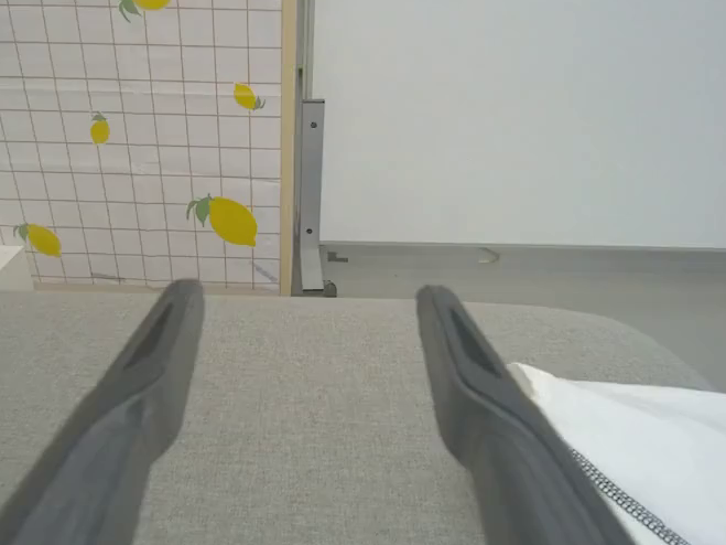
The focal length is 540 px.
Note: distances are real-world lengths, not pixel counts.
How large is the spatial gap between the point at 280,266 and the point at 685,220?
821 millimetres

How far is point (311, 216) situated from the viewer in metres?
1.06

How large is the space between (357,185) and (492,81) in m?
0.30

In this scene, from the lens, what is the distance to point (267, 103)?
79.7cm

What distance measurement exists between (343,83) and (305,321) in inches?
26.35

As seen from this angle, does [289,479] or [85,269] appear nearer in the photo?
[289,479]

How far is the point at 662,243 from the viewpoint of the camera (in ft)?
3.90

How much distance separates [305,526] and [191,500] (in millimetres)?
55

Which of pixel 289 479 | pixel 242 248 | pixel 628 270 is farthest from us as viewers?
pixel 628 270

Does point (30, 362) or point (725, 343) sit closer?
point (30, 362)

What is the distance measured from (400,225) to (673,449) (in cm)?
85.3

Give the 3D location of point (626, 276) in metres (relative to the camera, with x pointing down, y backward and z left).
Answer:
(0.007, -1.250, -0.562)

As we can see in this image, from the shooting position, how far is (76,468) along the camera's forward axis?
0.07 m

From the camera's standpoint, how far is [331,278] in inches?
44.96

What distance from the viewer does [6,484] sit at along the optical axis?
9.52 inches

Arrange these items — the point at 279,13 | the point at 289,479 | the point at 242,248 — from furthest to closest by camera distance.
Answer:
the point at 242,248
the point at 279,13
the point at 289,479

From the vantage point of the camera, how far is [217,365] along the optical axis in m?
0.34

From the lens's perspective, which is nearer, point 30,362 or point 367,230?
point 30,362

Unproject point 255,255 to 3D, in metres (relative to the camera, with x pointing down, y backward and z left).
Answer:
(-0.029, -0.924, 0.185)

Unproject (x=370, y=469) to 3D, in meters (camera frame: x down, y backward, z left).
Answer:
(0.099, -0.282, -0.003)

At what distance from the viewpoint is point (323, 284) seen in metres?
1.02

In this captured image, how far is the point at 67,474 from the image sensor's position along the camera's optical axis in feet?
0.21

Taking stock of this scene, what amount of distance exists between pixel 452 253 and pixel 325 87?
1.566ft
